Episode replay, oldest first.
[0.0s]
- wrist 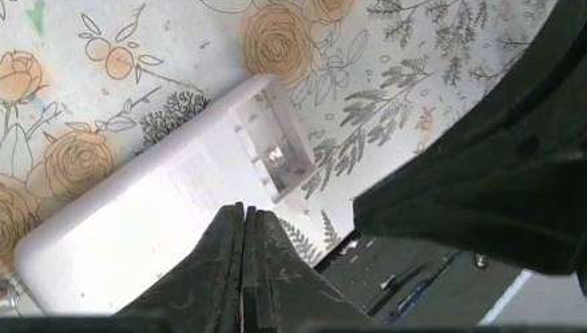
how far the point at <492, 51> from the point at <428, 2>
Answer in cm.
7
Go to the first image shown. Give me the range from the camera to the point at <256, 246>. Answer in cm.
11
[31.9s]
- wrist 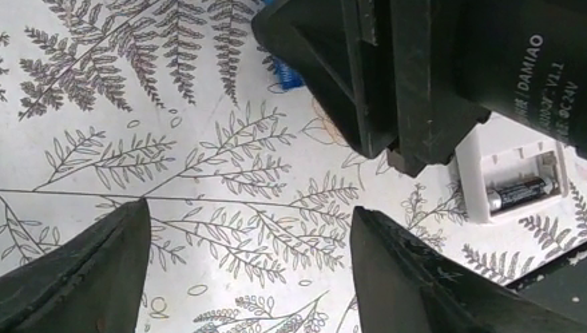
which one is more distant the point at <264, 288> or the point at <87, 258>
point at <264, 288>
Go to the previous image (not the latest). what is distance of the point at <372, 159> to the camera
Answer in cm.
31
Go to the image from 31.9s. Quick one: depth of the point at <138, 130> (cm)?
22
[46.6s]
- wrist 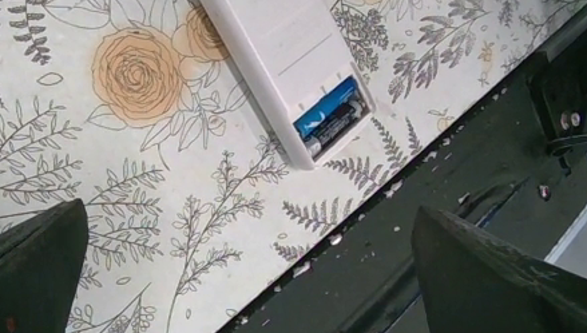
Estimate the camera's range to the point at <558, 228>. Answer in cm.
41
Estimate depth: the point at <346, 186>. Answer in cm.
30
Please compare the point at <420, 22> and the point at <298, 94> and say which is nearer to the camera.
point at <298, 94>
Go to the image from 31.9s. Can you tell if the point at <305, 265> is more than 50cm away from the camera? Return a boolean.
False
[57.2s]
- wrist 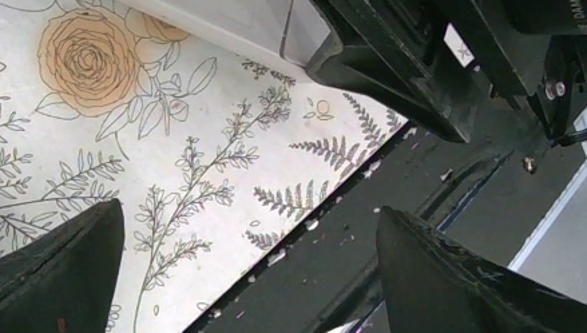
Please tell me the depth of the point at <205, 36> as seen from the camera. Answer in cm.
23
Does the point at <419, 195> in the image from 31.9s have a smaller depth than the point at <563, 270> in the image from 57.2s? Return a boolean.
True
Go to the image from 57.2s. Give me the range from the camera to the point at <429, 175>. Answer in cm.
33
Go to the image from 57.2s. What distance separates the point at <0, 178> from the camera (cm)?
20
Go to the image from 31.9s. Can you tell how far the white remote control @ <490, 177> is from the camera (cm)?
27
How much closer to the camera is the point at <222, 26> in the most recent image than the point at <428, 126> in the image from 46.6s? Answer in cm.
11
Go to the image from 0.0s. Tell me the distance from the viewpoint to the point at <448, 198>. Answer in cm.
21
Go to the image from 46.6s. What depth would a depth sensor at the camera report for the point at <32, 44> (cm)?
21
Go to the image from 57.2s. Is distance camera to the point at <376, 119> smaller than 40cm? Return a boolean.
True
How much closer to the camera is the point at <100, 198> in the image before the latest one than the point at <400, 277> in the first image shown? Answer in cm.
12
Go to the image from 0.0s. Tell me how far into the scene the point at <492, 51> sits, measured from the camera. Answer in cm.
36
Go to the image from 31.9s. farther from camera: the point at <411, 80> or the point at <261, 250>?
point at <261, 250>
